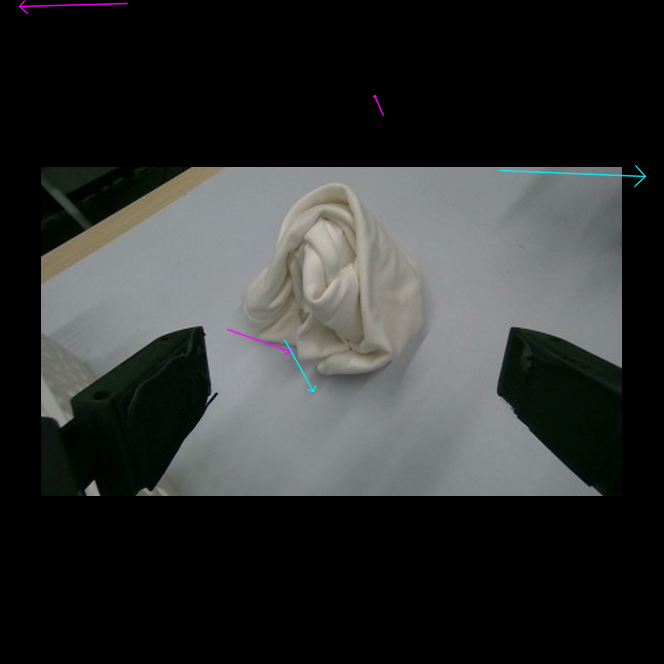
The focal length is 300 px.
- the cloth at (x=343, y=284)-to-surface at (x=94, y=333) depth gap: 9 cm
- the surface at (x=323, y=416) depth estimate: 20 cm
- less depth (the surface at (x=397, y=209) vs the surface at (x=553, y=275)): The surface at (x=553, y=275)
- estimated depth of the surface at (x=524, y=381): 8 cm
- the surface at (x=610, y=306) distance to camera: 22 cm
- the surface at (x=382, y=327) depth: 18 cm
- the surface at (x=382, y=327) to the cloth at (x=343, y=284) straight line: 4 cm
